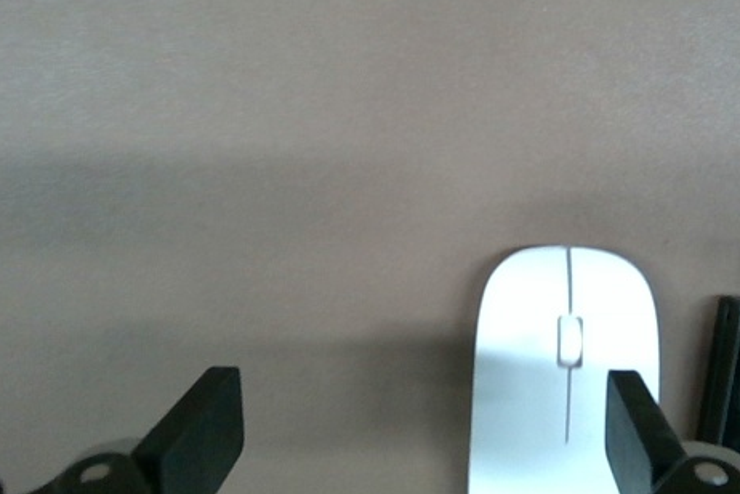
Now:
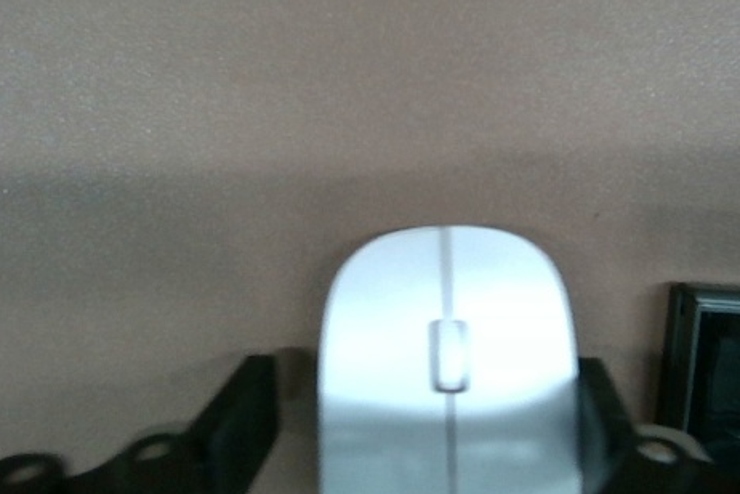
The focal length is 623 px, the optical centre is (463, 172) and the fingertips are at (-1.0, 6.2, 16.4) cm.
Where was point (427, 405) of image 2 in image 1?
[552, 375]
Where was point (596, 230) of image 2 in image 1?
[665, 252]
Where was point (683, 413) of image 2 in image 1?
[722, 409]
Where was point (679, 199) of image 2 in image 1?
[730, 232]
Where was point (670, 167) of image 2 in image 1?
[724, 207]
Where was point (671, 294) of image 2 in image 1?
[720, 304]
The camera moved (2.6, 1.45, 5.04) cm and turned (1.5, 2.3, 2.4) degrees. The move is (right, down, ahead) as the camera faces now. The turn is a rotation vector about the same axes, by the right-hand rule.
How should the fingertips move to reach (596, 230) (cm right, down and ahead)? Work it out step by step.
Match in image 1: (665, 252)
Lens distortion: small
Corrected for the turn = (665, 252) rotated by (-1.5, -2.3, -2.4) degrees = (642, 260)
Disparity in x = 642 - 596 = 46 px
Pixels from centre = 642 - 463 = 179 px
Depth = (focal length × move right - pixels from centre × move ahead) / disparity = (623 × 2.6 - 179 × 5.04) / 46 = (1619.8 - 902.16) / 46 = 717.64 / 46 = 15.6 cm
Right of the camera = (x - centre x) × depth / focal length = (596 - 463) × 15.6 / 623 = 3.3 cm
Down from the camera = (y - centre y) × depth / focal length = (230 - 172) × 15.6 / 623 = 1.5 cm
From the fingertips = (right, down, depth) - fingertips = (3.3, 1.5, 15.6) - (-1.0, 6.2, 16.4) = (4.3, -4.7, -0.8) cm
Between the fingers? no
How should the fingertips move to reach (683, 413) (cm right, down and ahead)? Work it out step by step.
Match in image 1: (722, 409)
Lens distortion: too large to triangulate
Depth ≈ 14.4 cm
Right of the camera = (x - centre x) × depth / focal length = (683 - 463) × 14.4 / 623 = 5.1 cm
Down from the camera = (y - centre y) × depth / focal length = (413 - 172) × 14.4 / 623 = 5.6 cm
From the fingertips = (right, down, depth) - fingertips = (5.1, 5.6, 14.4) - (-1.0, 6.2, 16.4) = (6.1, -0.6, -2.0) cm
Between the fingers? no
